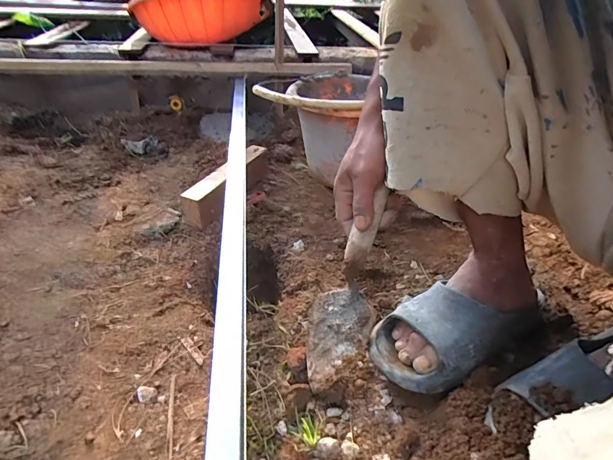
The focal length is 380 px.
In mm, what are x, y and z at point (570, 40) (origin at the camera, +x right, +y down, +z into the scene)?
(213, -153, 306)

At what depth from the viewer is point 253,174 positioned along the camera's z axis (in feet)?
2.737

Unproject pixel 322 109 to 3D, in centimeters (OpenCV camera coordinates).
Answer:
(2.7, -21.5, 67.3)

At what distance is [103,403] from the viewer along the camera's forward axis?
441 millimetres

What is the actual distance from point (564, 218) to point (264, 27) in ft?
5.254

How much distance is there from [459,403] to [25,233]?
708mm

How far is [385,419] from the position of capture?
0.425 meters

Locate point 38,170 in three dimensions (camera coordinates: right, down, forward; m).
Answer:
(-0.570, -0.127, 0.802)

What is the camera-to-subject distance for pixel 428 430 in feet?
1.313

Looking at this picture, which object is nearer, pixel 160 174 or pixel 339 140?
pixel 339 140

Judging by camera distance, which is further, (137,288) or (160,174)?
(160,174)

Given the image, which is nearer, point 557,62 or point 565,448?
point 565,448

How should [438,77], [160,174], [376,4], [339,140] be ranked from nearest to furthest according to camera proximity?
[438,77] → [339,140] → [160,174] → [376,4]

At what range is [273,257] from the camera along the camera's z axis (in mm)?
666

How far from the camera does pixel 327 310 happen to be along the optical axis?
1.593ft

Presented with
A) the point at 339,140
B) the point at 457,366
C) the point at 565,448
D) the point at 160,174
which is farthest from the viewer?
the point at 160,174

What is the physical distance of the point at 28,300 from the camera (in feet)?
1.785

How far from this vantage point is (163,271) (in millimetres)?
628

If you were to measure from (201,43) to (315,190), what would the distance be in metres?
0.557

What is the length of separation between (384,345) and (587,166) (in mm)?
281

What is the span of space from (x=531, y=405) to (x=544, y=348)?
12.7cm

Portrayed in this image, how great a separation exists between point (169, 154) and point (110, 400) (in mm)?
605

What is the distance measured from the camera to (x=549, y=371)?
40.2 cm
